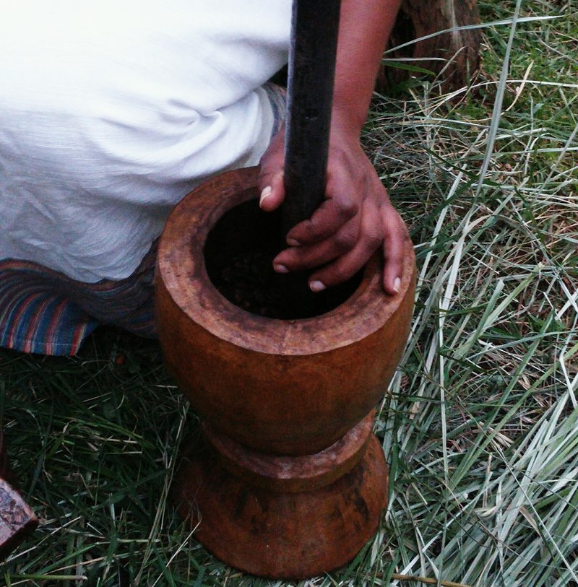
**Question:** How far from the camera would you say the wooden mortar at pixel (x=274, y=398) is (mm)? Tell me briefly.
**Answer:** 757 millimetres.

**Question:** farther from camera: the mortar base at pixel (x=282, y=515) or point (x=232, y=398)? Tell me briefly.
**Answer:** The mortar base at pixel (x=282, y=515) is deeper.

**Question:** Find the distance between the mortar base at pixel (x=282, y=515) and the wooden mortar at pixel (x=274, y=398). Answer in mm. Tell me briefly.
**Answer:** Estimated: 187 millimetres.

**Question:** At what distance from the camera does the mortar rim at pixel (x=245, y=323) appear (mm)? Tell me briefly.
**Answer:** It's 759 millimetres away.

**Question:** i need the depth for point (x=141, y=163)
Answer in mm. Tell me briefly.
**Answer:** 838 millimetres, roughly.

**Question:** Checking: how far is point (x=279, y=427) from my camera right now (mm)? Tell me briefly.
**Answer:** 778 millimetres or so.

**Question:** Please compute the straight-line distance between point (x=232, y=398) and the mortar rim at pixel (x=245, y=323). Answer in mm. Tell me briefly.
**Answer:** Best guess: 51 millimetres.

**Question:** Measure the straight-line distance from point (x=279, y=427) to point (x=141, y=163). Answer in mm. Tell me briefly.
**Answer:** Looks like 215 millimetres.

